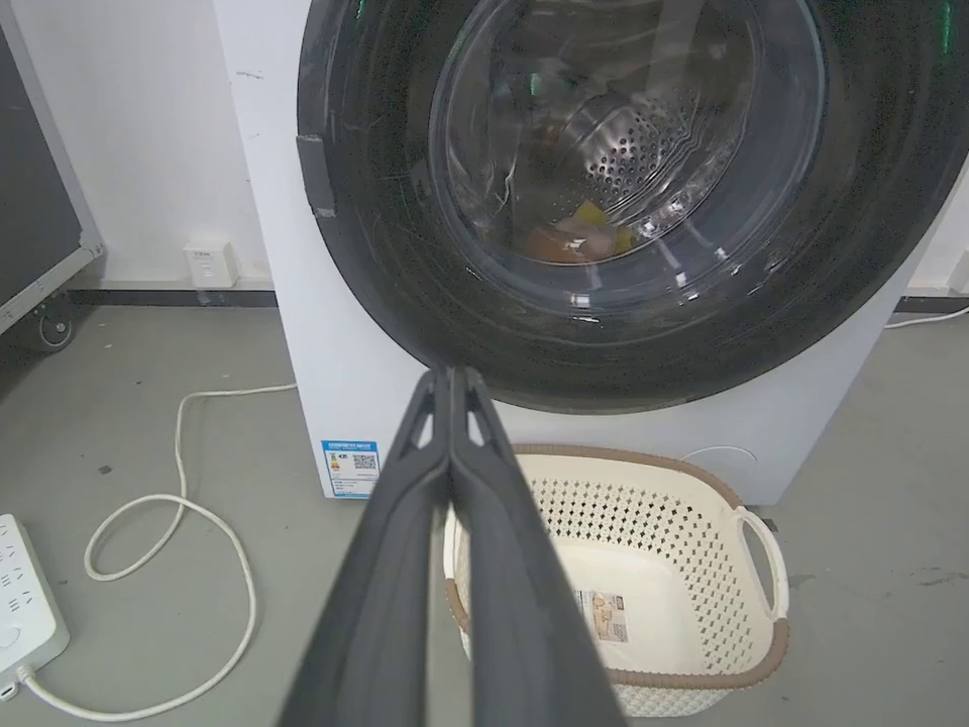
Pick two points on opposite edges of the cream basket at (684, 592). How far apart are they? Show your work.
Actual size ≈ 25.3 cm
Endpoints: (627, 452), (726, 694)
Size in pixels = √((726 - 627)² + (694 - 452)²) = 261 px
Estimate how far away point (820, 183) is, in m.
0.385
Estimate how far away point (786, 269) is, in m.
0.423
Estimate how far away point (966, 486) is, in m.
0.715
